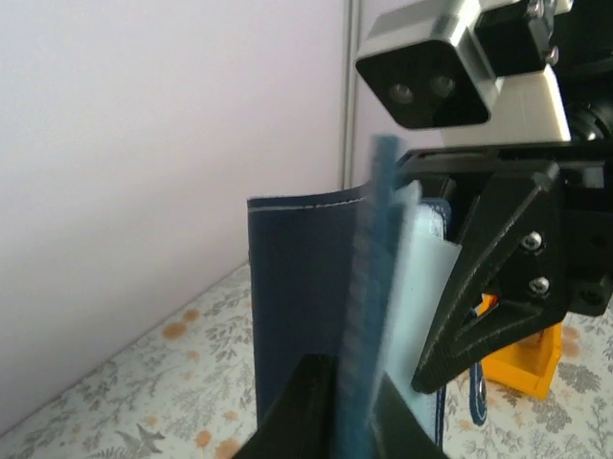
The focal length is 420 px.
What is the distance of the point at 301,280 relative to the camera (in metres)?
0.104

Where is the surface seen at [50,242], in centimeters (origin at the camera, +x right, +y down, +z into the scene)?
(-31.8, 1.6, 53.5)

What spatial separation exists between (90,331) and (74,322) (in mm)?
33

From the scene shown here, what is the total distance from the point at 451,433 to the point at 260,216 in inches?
22.21

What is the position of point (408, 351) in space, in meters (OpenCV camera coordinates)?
(0.032, 0.038, 0.126)

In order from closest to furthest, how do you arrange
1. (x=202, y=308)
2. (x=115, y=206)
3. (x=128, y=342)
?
(x=115, y=206) → (x=128, y=342) → (x=202, y=308)

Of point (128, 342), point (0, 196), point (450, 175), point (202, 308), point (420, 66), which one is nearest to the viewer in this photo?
point (420, 66)

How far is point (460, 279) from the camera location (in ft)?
0.439

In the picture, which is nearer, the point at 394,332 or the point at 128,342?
the point at 394,332

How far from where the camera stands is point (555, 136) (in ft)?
0.508

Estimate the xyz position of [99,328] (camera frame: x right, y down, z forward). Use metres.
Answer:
(-0.308, 0.148, 0.637)

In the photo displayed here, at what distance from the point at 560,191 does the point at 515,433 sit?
0.532 m

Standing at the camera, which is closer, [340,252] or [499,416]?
[340,252]

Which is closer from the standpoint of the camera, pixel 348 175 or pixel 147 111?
pixel 147 111

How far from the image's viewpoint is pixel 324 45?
82.6 cm

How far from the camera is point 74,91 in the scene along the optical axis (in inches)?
19.45

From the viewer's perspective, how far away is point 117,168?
571 millimetres

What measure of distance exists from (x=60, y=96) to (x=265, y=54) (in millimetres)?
341

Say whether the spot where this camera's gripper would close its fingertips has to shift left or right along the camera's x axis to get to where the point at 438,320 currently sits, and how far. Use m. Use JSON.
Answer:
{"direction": "right", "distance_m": 0.034}

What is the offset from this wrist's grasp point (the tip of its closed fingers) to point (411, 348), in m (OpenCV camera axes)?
(0.024, 0.003, 0.032)

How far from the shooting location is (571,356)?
64.7cm

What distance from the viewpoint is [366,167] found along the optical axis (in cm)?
102.4

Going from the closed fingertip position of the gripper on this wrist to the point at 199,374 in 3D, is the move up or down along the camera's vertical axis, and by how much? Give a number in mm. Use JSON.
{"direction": "down", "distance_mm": 187}

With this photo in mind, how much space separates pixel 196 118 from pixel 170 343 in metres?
0.365

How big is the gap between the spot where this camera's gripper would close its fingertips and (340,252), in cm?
2.9

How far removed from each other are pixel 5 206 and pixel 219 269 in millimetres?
387

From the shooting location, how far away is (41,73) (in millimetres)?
462
